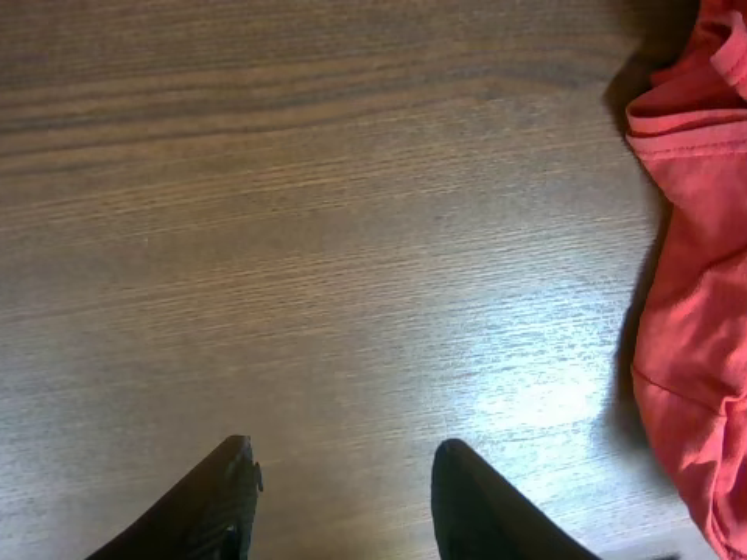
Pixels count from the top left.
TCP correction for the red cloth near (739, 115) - right 169 mm; up 46 mm
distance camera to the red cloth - 213 mm
